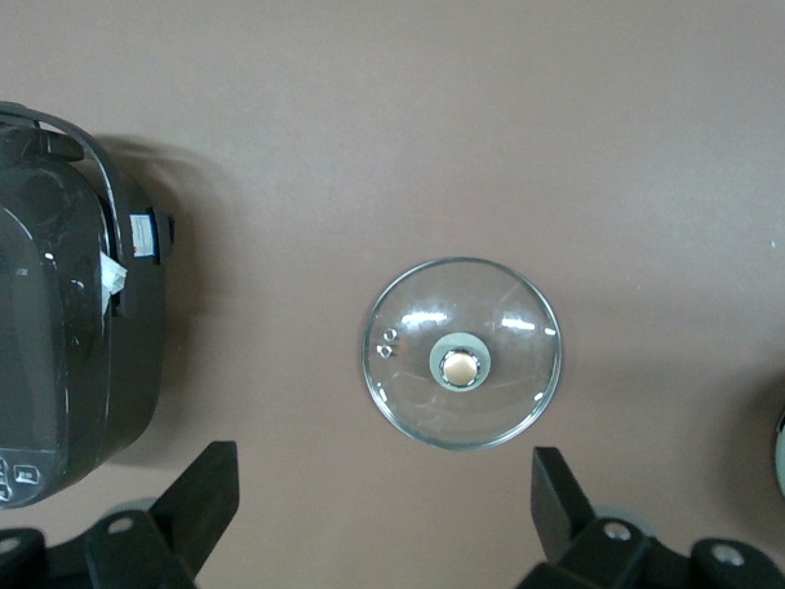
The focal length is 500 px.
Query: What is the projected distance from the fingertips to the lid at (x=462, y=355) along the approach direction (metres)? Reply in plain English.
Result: 0.388 m ahead.
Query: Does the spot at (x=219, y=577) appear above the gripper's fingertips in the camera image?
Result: No.
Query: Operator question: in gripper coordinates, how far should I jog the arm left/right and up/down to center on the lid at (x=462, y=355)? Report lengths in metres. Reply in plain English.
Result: Move 0.060 m right and 0.051 m down.
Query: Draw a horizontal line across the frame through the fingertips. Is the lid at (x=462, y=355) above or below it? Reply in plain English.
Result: The lid at (x=462, y=355) appears above the fingertips in the frame.
